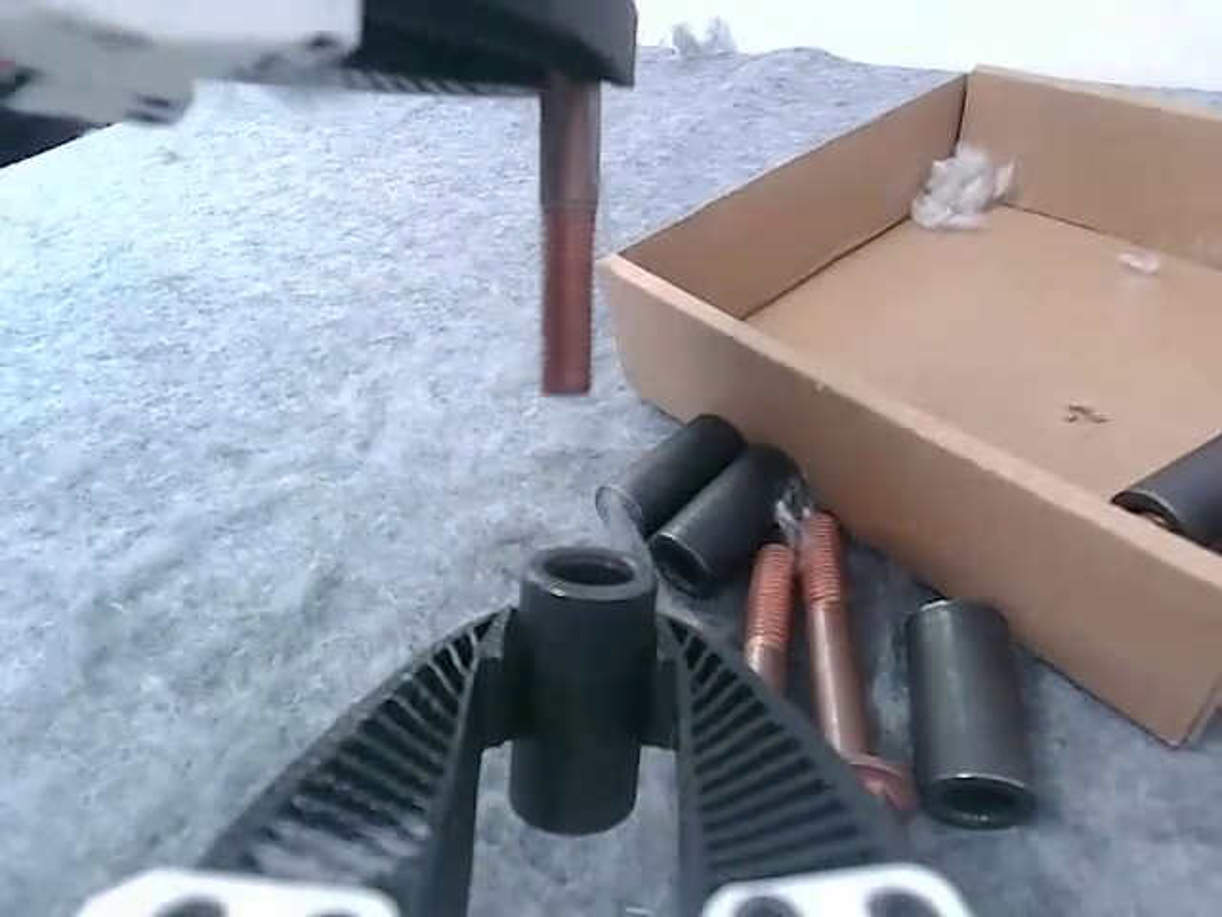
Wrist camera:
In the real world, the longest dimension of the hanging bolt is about 46 mm.
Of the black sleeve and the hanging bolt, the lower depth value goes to the black sleeve.
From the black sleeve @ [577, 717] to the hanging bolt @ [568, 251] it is 68 mm.
